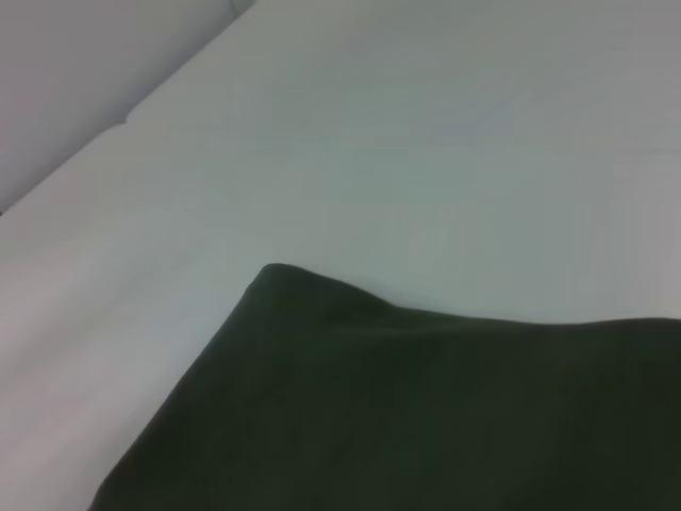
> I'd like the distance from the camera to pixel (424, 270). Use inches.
Around 13.5in.
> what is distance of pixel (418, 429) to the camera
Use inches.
About 10.8in from the camera.
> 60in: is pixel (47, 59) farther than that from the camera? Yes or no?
no
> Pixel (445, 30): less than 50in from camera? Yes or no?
yes
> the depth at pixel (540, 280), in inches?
Pixel (540, 280) sits about 12.1in away.
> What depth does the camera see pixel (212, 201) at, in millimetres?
The camera is 506mm from pixel (212, 201).
